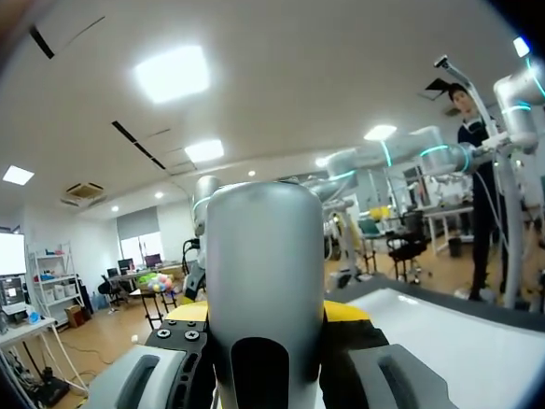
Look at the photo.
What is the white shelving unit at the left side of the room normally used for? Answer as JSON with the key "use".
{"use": "storing and organising items"}
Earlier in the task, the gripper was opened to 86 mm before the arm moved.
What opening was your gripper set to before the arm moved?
86 mm
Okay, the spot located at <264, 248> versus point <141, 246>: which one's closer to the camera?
the spot located at <264, 248>
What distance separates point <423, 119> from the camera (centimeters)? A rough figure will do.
323 cm
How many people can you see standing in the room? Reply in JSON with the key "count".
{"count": 1}
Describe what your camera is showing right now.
A wide-angle view of a bright office or lab with a grey and black gripper in the foreground, robot arms and a standing person on the right, and desks and shelves in the background.
